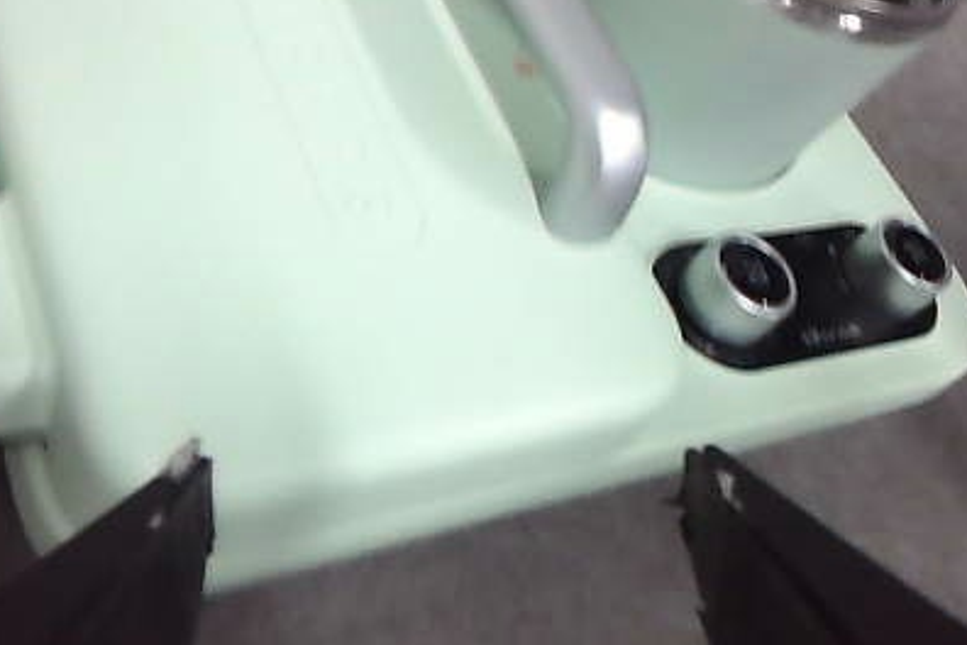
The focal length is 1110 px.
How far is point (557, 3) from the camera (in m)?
0.312
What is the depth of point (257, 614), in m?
0.306
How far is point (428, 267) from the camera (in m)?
0.286
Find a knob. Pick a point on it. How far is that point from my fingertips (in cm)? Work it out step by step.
Where the fingertips would meet: pixel (461, 487), depth ≈ 12.3 cm
Knob: pixel (736, 282), depth ≈ 34.9 cm
Forward = object depth - fingertip depth = 34.9 - 12.3 = 22.6 cm
Right of the fingertips ≈ 8.8 cm
Down from the fingertips ≈ -1.0 cm
Distance = √(forward² + right² + down²) = √(22.6² + 8.8² + (-1.0)²) = 24.3 cm
